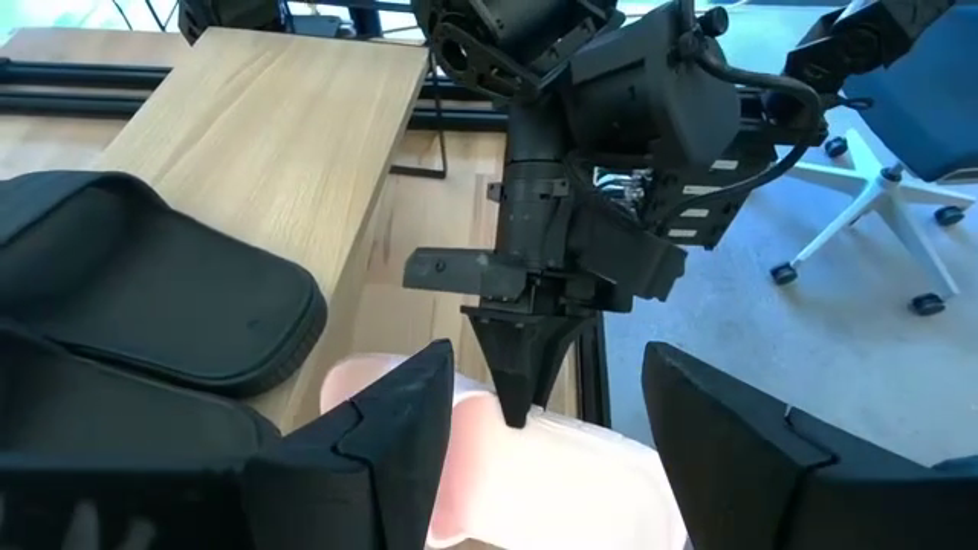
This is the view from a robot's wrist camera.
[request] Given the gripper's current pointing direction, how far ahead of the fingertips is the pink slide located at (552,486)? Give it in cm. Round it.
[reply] 13cm.
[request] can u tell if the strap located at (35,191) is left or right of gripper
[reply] Left.
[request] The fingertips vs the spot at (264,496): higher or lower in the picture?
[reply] Higher.
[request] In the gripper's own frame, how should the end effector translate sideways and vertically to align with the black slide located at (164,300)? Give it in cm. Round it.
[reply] Left: 18cm, down: 4cm.
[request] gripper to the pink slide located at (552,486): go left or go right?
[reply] Right.
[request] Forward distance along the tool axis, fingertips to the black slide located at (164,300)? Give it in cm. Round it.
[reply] 14cm.
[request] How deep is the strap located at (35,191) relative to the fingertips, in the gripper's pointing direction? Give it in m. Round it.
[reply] 0.15m.
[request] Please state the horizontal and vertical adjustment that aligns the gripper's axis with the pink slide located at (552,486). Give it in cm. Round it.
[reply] Right: 2cm, down: 16cm.
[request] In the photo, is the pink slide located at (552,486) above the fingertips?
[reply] No.
